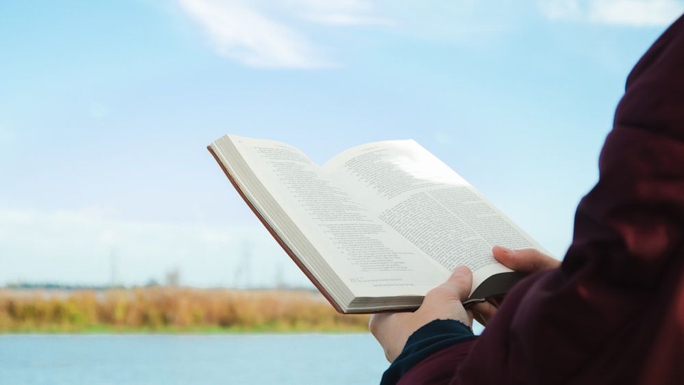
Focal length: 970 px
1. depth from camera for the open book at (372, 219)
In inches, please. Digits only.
30
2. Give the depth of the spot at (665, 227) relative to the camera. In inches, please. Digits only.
16
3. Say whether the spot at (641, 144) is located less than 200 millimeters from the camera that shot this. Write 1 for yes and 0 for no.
0
